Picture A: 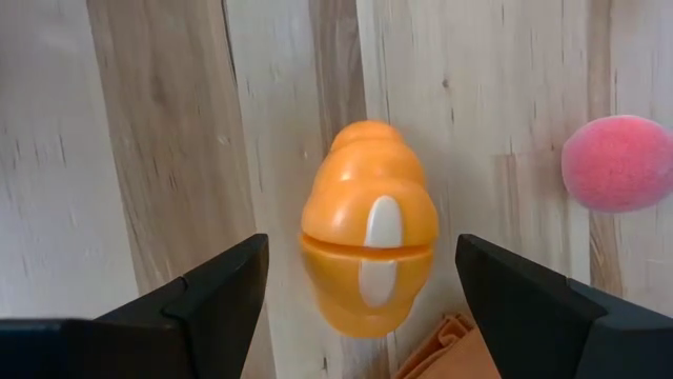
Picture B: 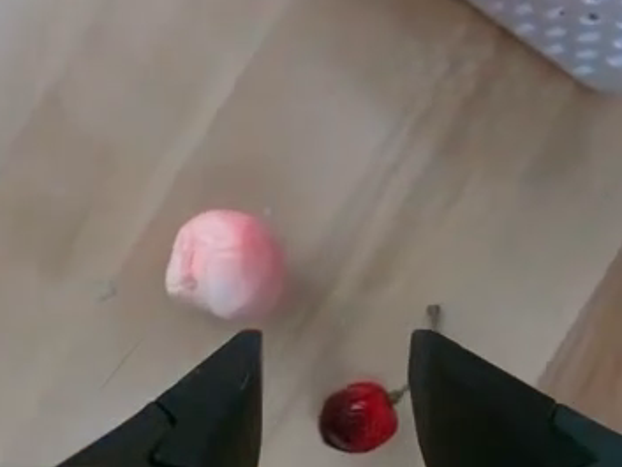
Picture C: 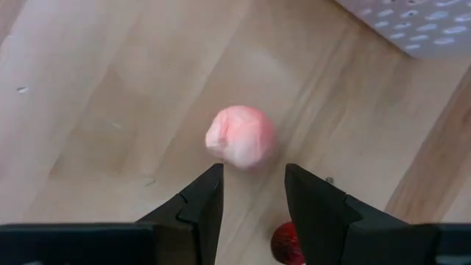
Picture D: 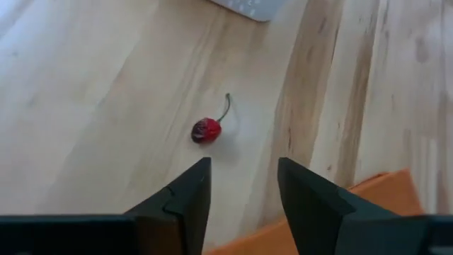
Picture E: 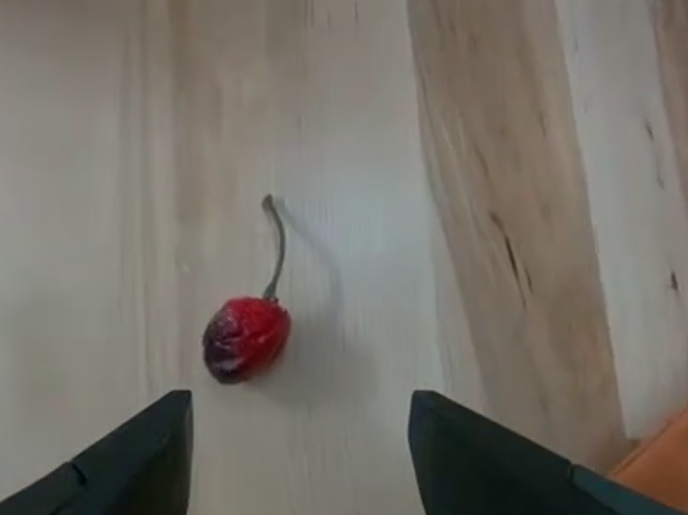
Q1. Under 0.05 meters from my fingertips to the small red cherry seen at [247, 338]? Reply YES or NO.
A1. YES

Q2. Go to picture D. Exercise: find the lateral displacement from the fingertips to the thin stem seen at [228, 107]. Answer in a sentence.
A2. Laterally, the thin stem seen at [228, 107] lies away from the gripper tips by 0.010 meters left.

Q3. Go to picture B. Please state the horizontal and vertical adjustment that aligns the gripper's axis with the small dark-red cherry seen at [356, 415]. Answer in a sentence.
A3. The end effector points straight at the small dark-red cherry seen at [356, 415] after shifting 0.008 meters right and 0.044 meters down.

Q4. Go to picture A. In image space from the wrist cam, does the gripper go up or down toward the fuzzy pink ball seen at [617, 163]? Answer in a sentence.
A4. For pointing at the fuzzy pink ball seen at [617, 163], the required shift in the wrist image is up.

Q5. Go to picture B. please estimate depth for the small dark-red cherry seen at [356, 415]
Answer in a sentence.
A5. The z-distance from the camera to the small dark-red cherry seen at [356, 415] is 0.166 meters.

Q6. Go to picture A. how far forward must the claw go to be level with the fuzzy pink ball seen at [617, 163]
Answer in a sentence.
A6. Only counting the approach direction, the fuzzy pink ball seen at [617, 163] is forward of the fingertip plane by 0.012 meters.

